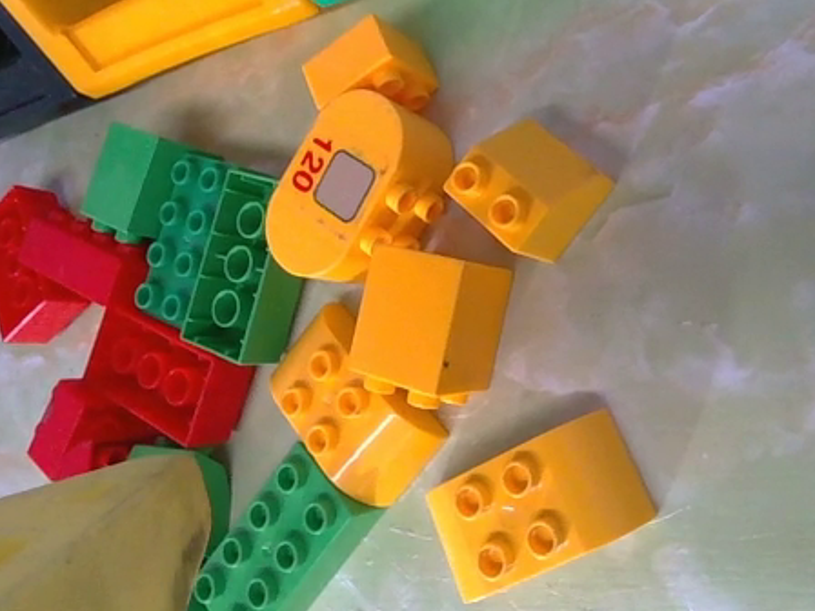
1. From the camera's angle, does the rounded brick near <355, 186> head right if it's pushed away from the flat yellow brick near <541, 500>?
no
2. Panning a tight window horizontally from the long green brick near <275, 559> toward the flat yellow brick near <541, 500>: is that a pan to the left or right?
right
